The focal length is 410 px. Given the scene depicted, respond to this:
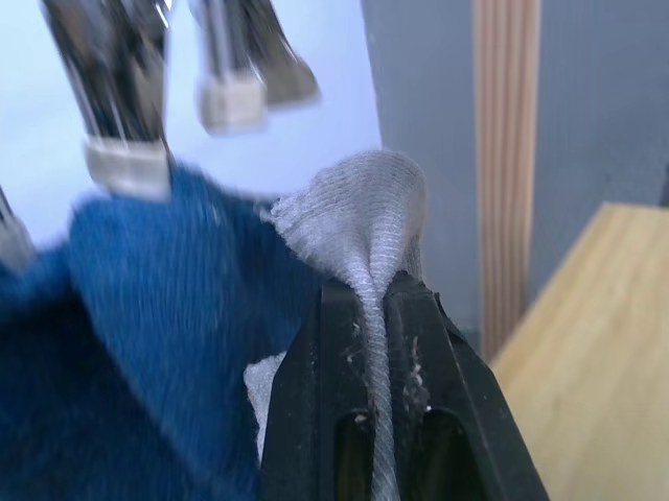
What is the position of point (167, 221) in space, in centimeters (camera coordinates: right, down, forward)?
(-3.4, -0.6, 8.4)

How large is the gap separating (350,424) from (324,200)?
54 millimetres

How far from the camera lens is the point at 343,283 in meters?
0.08

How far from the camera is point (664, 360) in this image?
0.24m

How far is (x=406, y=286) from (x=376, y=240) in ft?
0.05

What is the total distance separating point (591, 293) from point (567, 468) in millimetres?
142

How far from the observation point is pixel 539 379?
25.3cm

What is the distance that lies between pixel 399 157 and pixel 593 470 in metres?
0.20

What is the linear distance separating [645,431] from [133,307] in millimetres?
256

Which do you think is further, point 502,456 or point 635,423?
point 635,423

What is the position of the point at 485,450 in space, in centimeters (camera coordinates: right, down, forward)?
(2.1, 2.8, 5.6)

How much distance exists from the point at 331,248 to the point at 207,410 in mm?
42

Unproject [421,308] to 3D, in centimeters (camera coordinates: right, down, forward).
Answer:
(1.6, 1.0, 7.2)

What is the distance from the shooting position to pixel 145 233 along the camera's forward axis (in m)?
0.08

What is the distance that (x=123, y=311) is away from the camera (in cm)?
8.0

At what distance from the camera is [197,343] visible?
83 mm

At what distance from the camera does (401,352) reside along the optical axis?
2.57 inches

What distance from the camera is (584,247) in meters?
0.35

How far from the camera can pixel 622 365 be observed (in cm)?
24.4

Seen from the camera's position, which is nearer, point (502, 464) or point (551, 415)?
point (502, 464)

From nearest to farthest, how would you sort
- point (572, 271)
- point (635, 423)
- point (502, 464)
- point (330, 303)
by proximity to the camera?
point (502, 464) → point (330, 303) → point (635, 423) → point (572, 271)

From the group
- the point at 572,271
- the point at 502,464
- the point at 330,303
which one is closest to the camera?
the point at 502,464

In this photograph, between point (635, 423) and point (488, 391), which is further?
point (635, 423)
